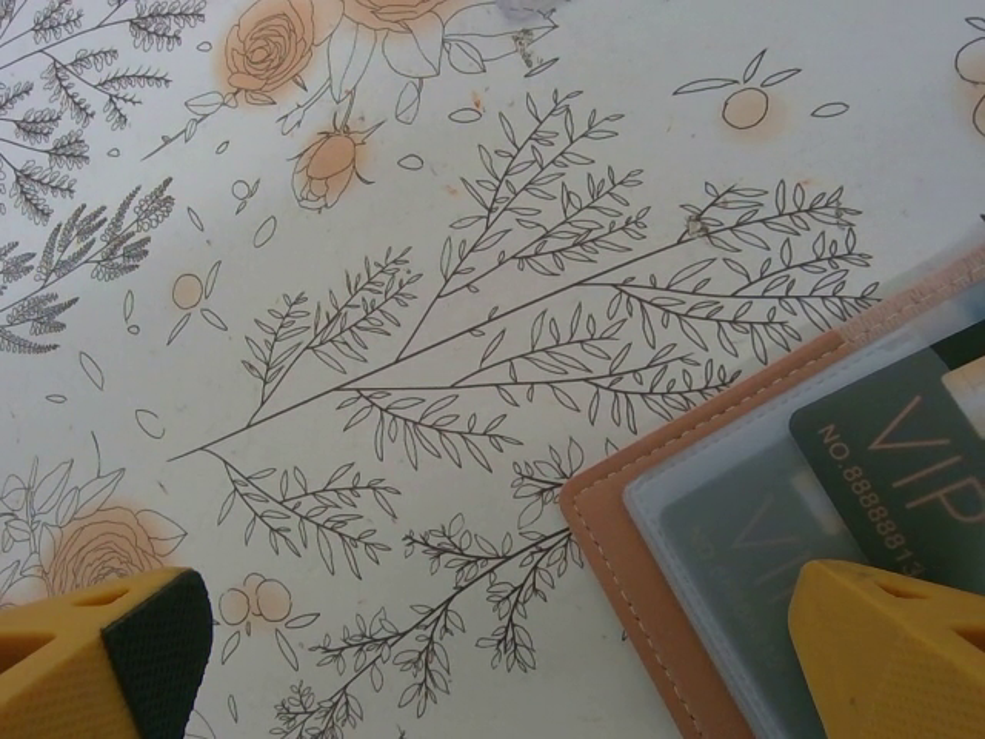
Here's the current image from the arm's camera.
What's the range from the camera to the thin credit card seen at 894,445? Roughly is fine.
9 cm
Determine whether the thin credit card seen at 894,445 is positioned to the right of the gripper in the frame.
yes
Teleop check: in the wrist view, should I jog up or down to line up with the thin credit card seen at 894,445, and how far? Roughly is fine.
up: 2 cm
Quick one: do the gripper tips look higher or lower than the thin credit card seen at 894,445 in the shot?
lower
